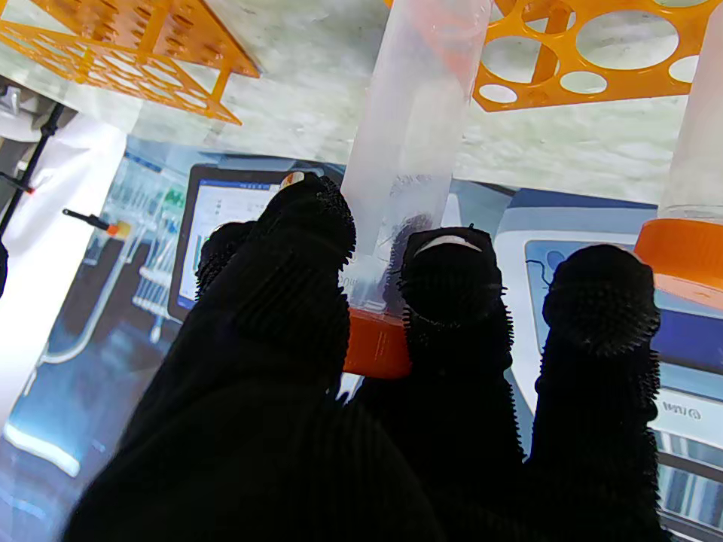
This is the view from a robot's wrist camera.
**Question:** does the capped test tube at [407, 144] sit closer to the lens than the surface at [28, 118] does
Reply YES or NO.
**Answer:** YES

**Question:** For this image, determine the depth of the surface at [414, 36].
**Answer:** 0.126 meters

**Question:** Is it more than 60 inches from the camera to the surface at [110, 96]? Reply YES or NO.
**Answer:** NO

